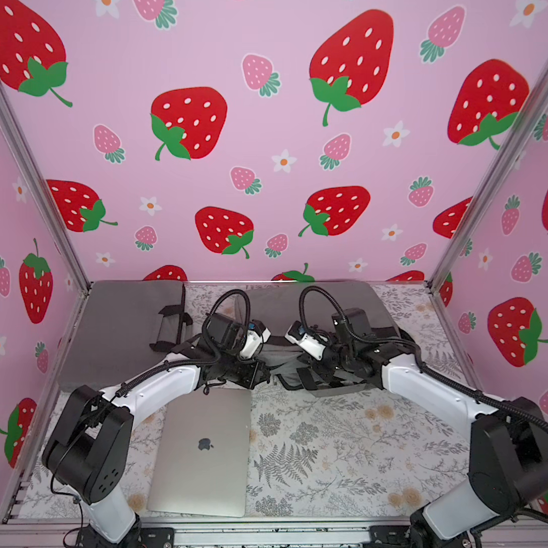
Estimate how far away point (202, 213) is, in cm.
106.7
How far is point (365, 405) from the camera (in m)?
0.964
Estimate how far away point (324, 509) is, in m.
0.807
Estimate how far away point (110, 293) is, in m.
1.214
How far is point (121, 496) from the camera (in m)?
0.590
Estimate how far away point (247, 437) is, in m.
0.895
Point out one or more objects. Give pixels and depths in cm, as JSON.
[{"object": "grey zippered laptop sleeve", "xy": [120, 325], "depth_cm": 109.7}, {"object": "silver laptop", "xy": [200, 467], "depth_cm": 86.8}]
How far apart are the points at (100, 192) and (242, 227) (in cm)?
41.1
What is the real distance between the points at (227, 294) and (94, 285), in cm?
70.2
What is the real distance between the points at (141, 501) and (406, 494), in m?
0.591
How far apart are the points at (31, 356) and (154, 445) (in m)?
0.418
